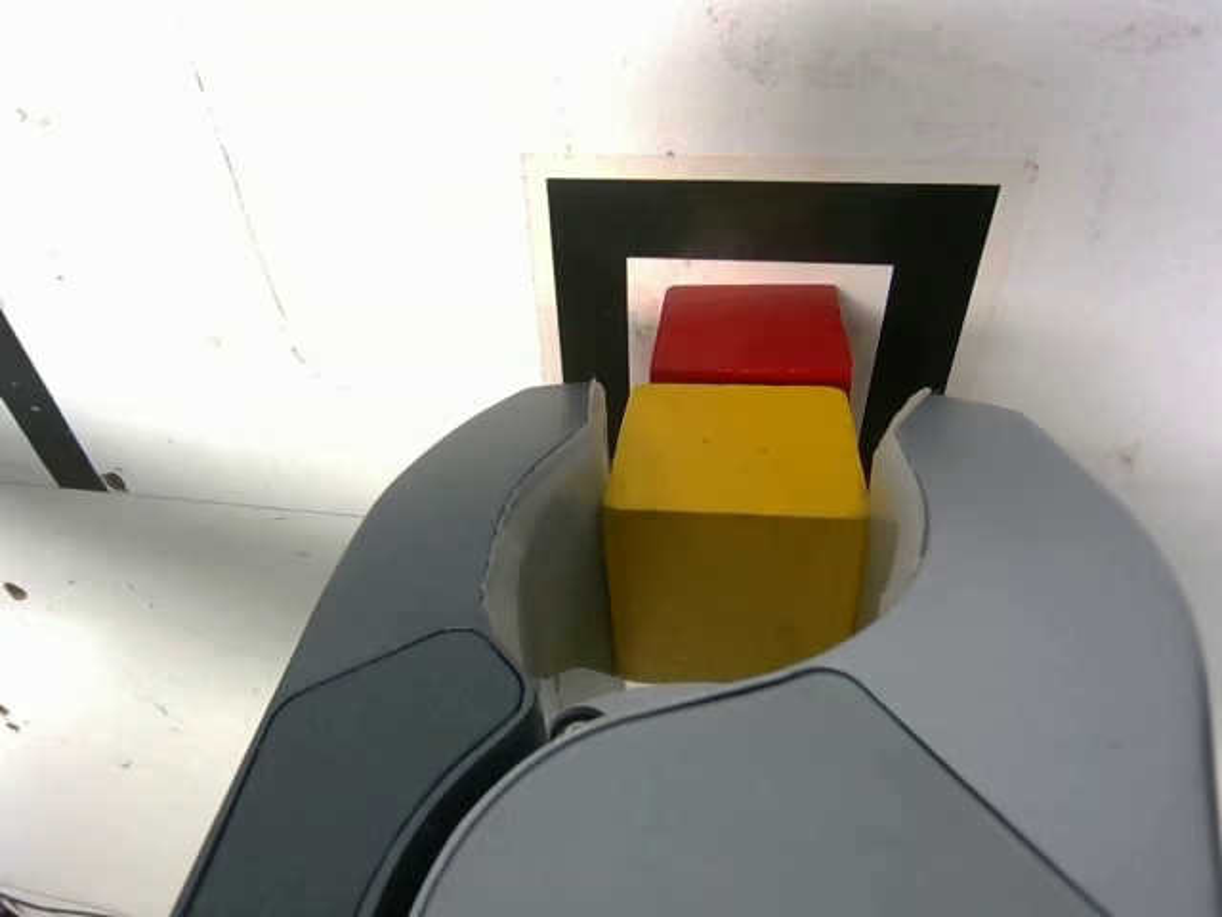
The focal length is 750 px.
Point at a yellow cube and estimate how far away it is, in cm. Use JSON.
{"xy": [736, 526], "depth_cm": 10.7}
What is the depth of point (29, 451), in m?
0.25
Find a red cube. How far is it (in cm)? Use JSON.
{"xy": [722, 335], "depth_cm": 15.5}
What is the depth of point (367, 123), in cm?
16.8
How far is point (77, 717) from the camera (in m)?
0.37
